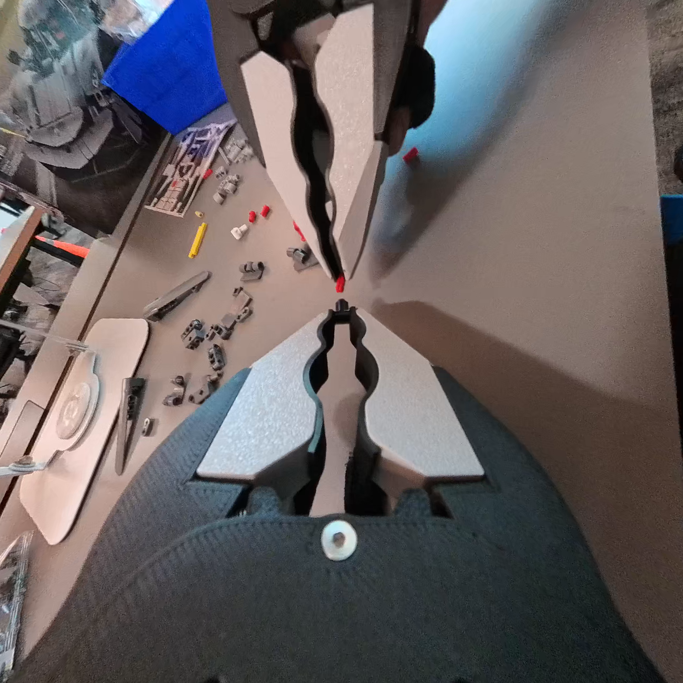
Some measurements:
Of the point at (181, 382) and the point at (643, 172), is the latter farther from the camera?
no
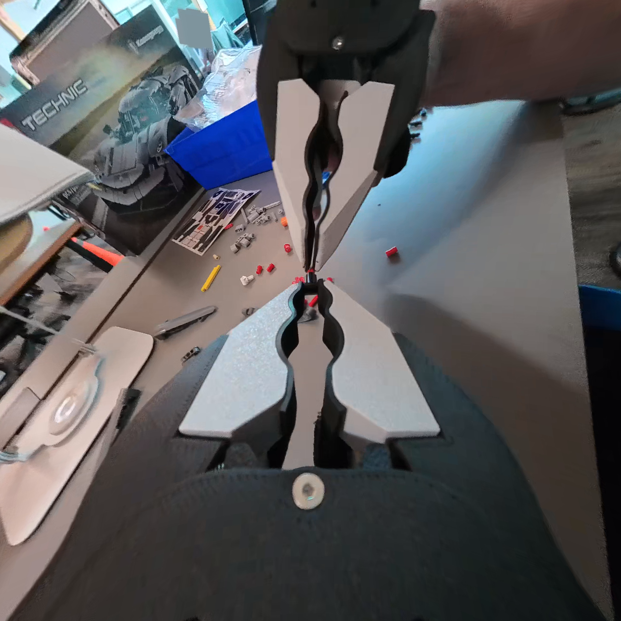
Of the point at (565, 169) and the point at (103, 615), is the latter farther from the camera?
no
